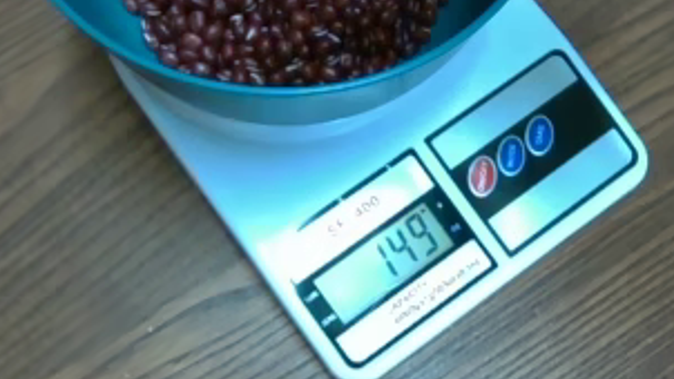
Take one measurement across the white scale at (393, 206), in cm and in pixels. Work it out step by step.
Physical size: about 14.9 cm
Edge pixels: (233, 231), (538, 9)
Apparent size = sqrt((538 - 233)^2 + (231 - 9)^2) = 377 px
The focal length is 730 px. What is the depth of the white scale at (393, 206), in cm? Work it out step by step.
Depth = focal length * physical size / apparent size = 730 * 14.9 / 377 = 28.9 cm
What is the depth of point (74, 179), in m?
0.293
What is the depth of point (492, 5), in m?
0.199
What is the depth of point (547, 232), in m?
0.278
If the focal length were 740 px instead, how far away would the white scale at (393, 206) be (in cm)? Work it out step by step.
Depth = focal length * physical size / apparent size = 740 * 14.9 / 377 = 29.2 cm
